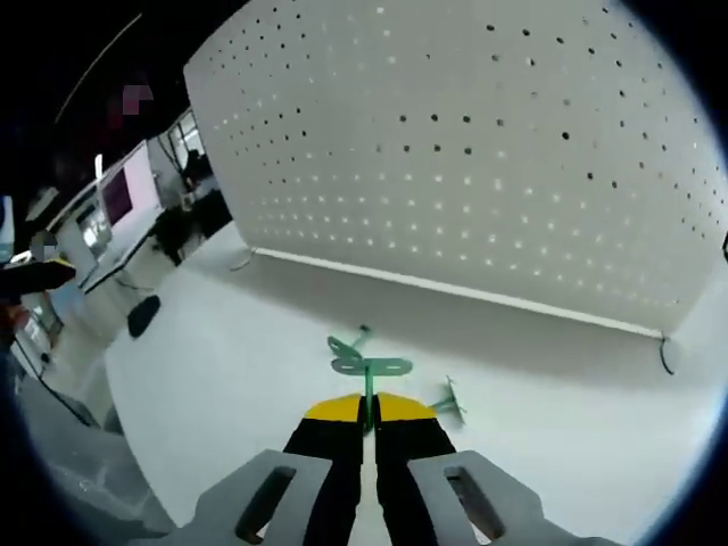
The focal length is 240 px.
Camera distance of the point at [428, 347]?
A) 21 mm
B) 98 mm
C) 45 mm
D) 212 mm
D
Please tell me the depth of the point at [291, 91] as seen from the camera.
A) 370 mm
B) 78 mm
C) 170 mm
C
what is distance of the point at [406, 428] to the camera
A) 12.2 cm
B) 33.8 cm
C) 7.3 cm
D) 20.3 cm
C
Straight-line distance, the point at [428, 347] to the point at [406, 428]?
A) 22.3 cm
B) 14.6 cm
B
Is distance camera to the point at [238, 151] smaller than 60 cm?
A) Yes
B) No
A
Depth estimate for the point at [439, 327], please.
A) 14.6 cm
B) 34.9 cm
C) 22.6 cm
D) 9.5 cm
C
